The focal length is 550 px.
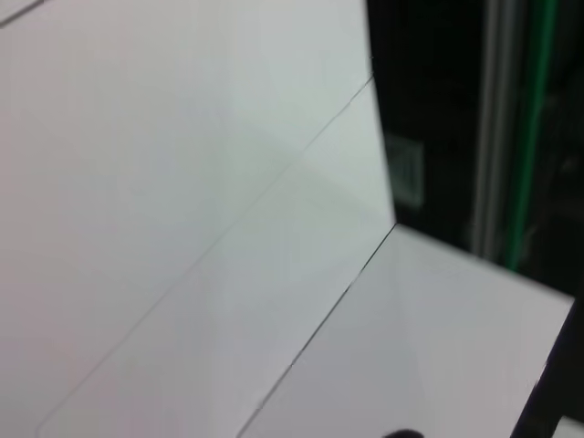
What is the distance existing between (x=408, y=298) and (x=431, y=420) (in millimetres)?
252

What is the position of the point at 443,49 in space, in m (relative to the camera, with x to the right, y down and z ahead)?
(0.671, -0.737, 2.399)

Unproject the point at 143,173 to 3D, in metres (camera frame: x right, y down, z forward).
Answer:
(-0.160, -0.054, 0.625)

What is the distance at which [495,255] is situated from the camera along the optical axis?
319.7 cm

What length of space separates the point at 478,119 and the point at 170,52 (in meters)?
2.201

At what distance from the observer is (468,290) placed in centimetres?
114.5

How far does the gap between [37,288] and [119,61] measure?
0.242m

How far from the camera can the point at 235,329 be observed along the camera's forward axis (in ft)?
2.830

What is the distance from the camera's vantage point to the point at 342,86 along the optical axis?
92.5 centimetres

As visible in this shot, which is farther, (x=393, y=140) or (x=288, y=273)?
(x=393, y=140)

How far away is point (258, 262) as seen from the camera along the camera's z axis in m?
0.866

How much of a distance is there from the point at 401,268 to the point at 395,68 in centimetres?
161.4

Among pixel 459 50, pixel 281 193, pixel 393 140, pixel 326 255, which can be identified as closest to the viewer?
pixel 281 193

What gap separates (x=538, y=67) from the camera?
2.328 m

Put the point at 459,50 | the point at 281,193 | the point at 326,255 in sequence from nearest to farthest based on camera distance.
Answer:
the point at 281,193
the point at 326,255
the point at 459,50

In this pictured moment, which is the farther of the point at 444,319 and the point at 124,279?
the point at 444,319

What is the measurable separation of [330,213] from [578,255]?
8.364 ft

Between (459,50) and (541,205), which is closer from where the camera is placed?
(459,50)

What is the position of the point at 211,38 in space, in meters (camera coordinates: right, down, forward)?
(-0.087, -0.212, 0.648)

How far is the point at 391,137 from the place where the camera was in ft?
9.351

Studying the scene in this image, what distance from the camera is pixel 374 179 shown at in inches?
44.63

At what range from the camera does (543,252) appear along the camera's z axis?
3161 millimetres

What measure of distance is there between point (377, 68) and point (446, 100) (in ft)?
1.153
